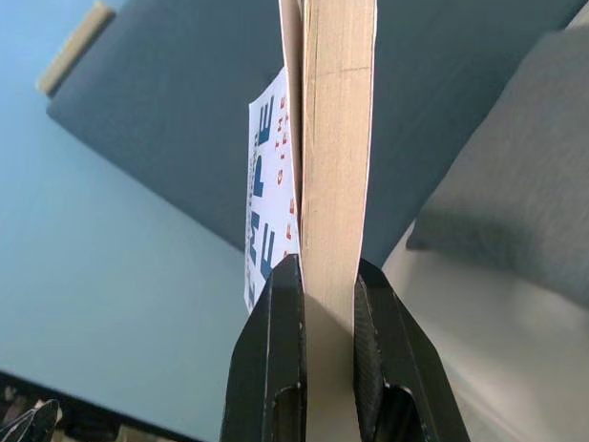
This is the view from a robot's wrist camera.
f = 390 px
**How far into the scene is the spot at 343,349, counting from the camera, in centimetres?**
8.6

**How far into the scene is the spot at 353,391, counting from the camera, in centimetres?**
8.5

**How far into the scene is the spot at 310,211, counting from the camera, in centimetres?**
8.4

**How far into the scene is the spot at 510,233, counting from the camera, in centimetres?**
41.4

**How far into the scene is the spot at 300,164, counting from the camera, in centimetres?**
8.8

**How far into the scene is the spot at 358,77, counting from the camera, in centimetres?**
8.3

